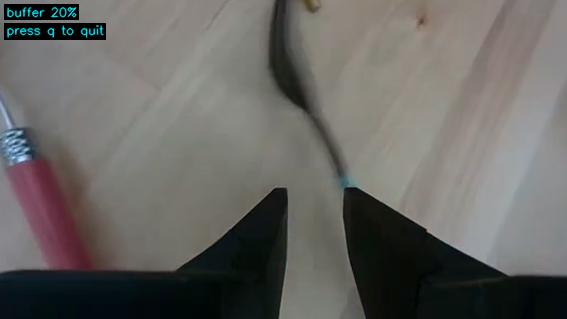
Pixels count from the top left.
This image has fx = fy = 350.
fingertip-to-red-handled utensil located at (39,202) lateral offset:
Left by 7.2cm.
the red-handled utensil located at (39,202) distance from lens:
8.7cm.
